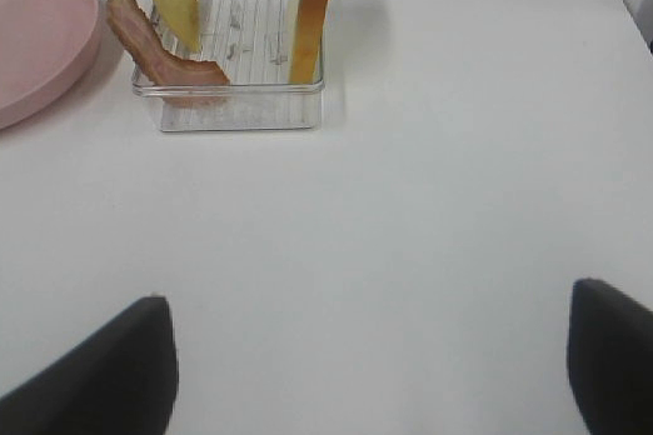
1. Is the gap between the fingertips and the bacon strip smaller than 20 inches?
yes
